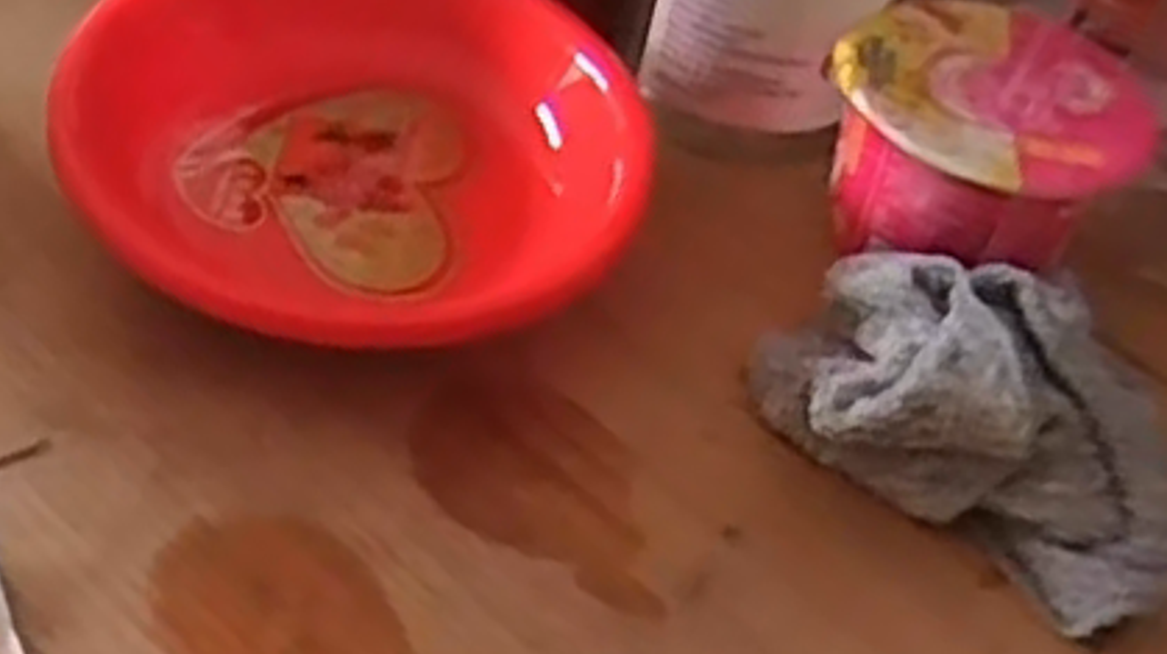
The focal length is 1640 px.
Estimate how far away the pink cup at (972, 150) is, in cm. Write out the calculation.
Edges: (837, 134), (1158, 134)
Physical span ~ 10.9 cm
Apparent span = 1158 - 837 = 321 px
Depth = focal length * physical span / apparent span = 1640 * 10.9 / 321 = 55.7 cm
